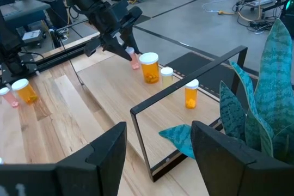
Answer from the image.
Q: lateral offset of the potted plant seen at (271, 108) from the end effector's fingertips. Answer in a sentence.
Relative to the jaws, the side-to-side position of the potted plant seen at (271, 108) is 13.8 cm right.
Determine the axial distance between the fingertips and the potted plant seen at (271, 108). Answer in a sentence.
The approach-axis offset between the TCP and the potted plant seen at (271, 108) is 9.0 cm.
